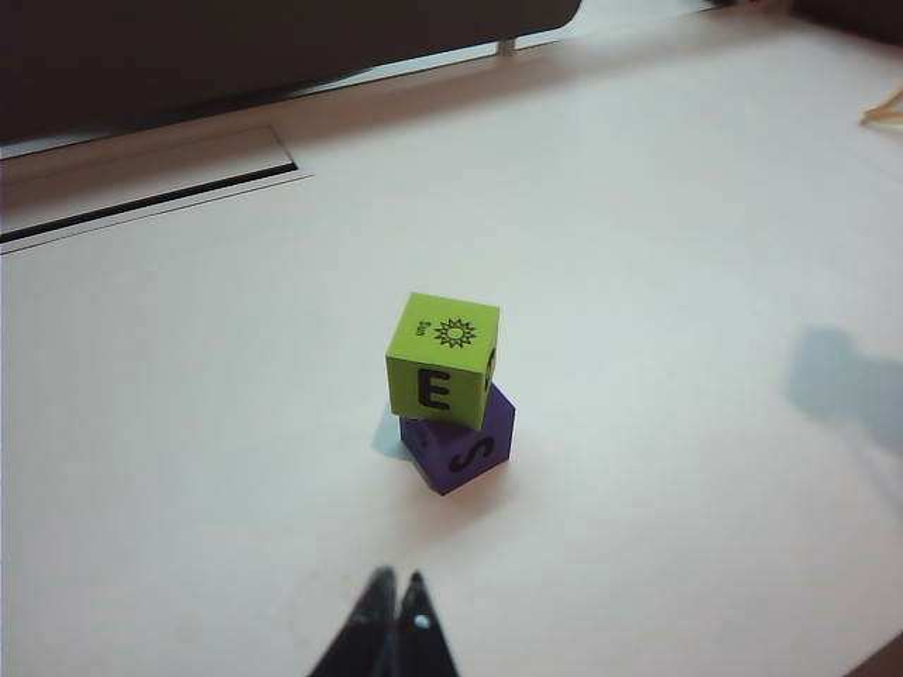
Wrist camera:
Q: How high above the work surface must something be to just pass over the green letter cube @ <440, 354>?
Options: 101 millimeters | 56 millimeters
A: 101 millimeters
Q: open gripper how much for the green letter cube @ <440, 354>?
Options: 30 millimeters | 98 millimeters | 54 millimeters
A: 54 millimeters
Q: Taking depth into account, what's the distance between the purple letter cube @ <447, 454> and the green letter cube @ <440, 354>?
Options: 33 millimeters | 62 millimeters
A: 62 millimeters
